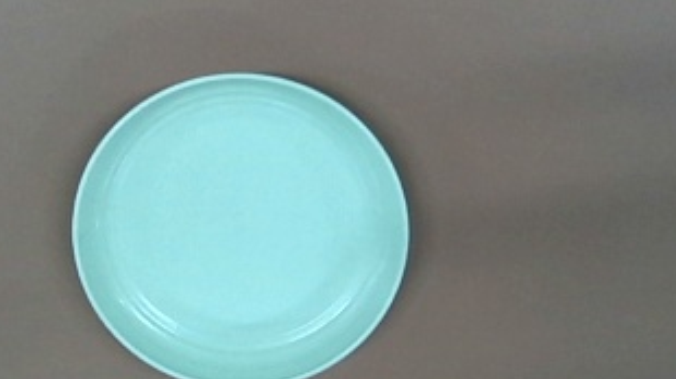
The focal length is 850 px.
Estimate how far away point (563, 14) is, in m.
0.493
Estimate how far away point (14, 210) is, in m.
0.518
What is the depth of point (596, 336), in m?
0.548
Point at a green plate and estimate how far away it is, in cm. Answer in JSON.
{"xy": [238, 231], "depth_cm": 52.2}
